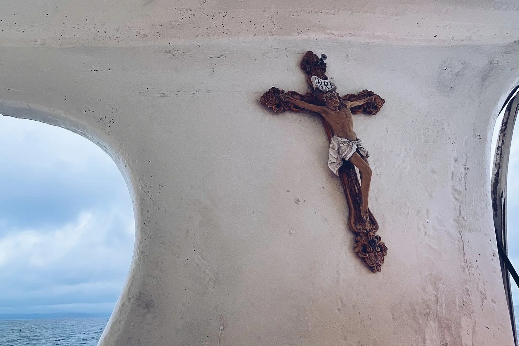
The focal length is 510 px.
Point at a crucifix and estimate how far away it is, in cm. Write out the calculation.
Location: (340, 146)
Edges: (305, 53), (379, 270)
Apparent span = √((379 − 305)² + (270 − 53)²) = 229 px
Actual span ≈ 24.5 cm
Distance = focal length × actual span ÷ apparent span = 510 × 24.5 ÷ 229 = 54.6 cm
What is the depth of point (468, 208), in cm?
56.2
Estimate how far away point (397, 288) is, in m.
0.506
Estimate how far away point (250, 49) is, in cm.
58.0
